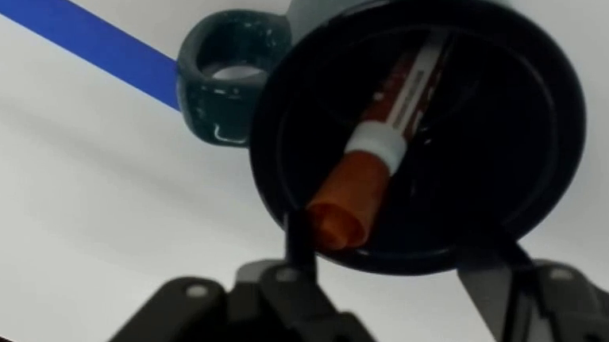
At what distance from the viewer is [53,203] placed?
322mm

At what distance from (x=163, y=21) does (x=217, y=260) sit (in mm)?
149

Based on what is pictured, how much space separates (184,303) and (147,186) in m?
0.21

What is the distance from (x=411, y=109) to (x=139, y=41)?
0.440ft

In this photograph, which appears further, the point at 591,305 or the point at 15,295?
the point at 15,295

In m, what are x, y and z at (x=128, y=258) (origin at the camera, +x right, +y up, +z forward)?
(-0.106, -0.053, 0.345)

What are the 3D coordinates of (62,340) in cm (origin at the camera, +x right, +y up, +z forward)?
(-16.8, -11.7, 39.5)

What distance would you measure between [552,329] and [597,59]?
19.4cm

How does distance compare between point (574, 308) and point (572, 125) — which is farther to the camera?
point (572, 125)

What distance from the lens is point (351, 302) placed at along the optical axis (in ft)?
1.18

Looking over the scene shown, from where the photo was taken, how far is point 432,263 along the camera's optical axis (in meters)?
0.20

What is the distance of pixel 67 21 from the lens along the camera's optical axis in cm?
25.8

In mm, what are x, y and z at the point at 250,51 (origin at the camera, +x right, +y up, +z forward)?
(-22, 47, 232)

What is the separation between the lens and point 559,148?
7.26 inches

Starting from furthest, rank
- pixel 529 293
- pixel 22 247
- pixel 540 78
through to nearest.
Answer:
pixel 22 247 → pixel 540 78 → pixel 529 293

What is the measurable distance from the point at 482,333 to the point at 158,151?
0.23 metres

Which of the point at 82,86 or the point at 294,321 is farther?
the point at 82,86

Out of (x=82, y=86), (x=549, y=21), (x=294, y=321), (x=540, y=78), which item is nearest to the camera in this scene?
(x=294, y=321)

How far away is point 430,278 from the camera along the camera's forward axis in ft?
1.13

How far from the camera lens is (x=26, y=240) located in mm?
340

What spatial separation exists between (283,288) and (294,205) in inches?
2.92

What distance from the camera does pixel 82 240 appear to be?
33.7 centimetres

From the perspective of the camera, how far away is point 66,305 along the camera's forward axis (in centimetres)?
37.3
